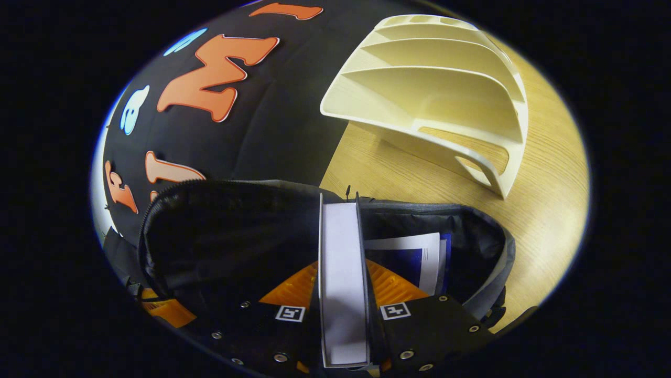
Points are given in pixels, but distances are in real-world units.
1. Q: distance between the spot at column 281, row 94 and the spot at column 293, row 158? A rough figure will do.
Around 25 centimetres, point to point.
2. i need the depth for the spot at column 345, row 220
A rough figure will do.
The depth is 14 centimetres.
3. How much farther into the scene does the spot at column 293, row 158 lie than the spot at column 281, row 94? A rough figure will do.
Just about 15 centimetres.
